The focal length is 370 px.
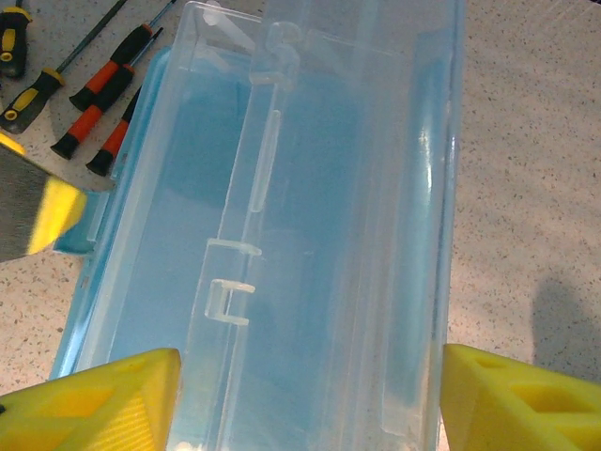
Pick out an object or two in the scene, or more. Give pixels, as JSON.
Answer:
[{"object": "lid", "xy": [310, 188]}]

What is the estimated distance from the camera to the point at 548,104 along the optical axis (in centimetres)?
39.2

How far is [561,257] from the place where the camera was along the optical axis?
0.354 meters

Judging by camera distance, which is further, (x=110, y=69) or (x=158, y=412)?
(x=110, y=69)

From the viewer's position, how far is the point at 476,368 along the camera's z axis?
7.5cm

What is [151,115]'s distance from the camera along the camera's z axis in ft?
0.803

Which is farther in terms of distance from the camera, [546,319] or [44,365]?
[546,319]

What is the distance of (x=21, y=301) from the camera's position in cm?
26.9

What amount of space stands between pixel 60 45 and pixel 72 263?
0.192 metres

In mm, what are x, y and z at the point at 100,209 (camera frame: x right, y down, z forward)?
(-124, -12, 224)

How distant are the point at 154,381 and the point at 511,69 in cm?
45.6

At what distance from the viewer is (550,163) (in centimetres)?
37.5

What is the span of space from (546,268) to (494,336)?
0.089 metres

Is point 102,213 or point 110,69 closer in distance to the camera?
point 102,213

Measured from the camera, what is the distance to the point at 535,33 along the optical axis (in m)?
0.411

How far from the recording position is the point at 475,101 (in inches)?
14.82

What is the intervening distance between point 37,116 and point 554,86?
50.9 cm

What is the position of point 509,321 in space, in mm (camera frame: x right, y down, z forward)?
(188, 84, 330)
